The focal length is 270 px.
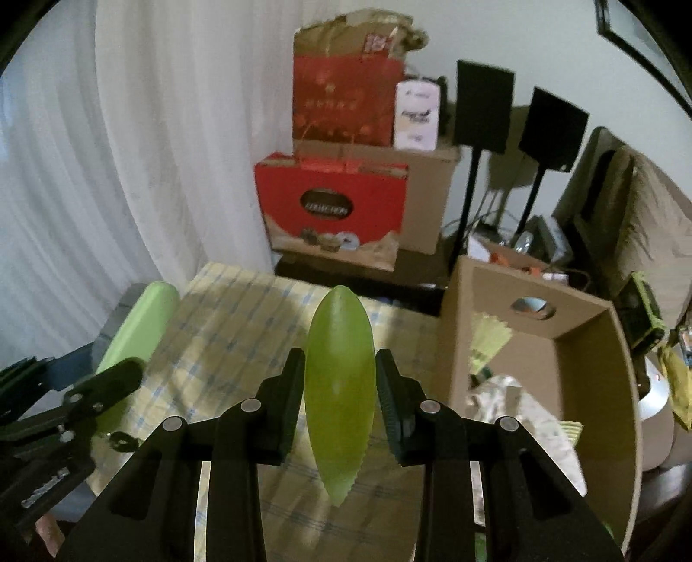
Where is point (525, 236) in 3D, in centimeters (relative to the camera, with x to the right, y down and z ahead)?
(57.6, -15.6, 67.0)

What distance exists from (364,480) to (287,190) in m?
0.540

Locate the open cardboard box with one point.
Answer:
[614,389]

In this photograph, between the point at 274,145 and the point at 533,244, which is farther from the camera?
the point at 533,244

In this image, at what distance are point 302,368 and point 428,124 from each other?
577 mm

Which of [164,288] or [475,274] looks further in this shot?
[475,274]

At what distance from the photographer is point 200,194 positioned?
1.224 feet

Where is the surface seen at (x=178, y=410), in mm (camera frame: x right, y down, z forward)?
(-177, 136, 230)

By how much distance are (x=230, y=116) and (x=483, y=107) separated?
1.750 ft

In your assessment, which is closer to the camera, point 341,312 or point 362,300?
point 341,312

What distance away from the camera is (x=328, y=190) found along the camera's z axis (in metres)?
0.521

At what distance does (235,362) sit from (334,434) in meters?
0.203

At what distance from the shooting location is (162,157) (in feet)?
0.881

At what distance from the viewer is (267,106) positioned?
1.549ft

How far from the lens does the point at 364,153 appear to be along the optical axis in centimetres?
52.6

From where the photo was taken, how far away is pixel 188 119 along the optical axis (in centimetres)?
28.7

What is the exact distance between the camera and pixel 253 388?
25.4 centimetres

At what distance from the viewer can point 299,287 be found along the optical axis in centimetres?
35.1
